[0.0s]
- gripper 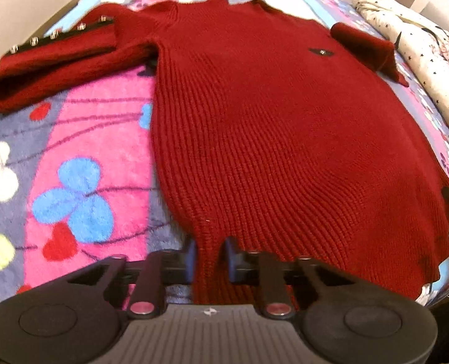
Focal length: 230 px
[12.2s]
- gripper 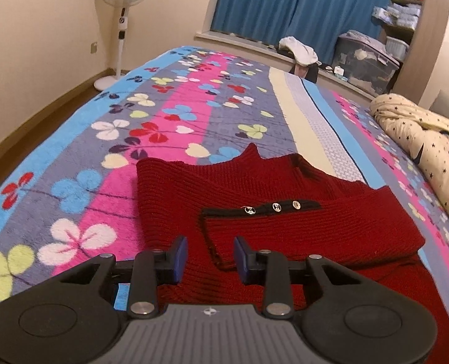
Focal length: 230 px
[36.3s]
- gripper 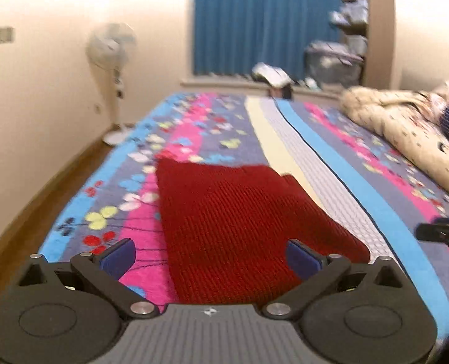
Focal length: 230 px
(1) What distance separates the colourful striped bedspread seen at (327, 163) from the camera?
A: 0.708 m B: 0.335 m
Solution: A: 0.708 m
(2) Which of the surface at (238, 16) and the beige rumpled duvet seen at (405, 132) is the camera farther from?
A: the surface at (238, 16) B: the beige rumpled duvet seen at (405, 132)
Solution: A: the surface at (238, 16)
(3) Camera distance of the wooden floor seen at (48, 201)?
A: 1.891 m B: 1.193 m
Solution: B: 1.193 m
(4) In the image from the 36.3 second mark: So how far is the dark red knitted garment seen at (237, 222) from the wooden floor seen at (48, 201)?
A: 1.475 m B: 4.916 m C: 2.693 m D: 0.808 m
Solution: A: 1.475 m
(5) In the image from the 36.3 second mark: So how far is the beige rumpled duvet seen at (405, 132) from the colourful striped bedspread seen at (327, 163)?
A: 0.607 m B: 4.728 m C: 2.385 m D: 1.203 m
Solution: A: 0.607 m
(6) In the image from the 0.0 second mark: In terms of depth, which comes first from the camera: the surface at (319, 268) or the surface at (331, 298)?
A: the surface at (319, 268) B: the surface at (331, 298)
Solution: B: the surface at (331, 298)
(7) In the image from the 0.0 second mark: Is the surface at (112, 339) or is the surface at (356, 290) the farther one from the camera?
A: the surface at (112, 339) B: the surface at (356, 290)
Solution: B: the surface at (356, 290)
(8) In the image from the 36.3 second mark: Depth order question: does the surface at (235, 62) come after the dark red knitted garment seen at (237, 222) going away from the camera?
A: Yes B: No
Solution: A: Yes
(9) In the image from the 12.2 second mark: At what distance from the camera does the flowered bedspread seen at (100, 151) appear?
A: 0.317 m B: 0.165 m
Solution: A: 0.317 m
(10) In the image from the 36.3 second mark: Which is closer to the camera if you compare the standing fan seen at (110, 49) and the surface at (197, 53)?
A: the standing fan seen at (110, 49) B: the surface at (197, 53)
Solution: A: the standing fan seen at (110, 49)
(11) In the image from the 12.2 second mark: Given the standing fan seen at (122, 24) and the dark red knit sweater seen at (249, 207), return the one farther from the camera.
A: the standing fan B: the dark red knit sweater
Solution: A: the standing fan
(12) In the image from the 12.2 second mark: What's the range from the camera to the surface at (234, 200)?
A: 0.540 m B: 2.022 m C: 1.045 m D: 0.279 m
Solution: D: 0.279 m
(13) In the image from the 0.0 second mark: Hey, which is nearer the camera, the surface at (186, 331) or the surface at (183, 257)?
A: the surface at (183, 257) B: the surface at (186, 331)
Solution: B: the surface at (186, 331)
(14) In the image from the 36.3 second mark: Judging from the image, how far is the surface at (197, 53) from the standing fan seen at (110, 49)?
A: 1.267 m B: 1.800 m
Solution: A: 1.267 m
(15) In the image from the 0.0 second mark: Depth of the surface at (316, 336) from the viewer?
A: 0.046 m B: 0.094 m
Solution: A: 0.046 m
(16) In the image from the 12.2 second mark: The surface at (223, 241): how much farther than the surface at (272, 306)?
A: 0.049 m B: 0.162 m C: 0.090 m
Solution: B: 0.162 m
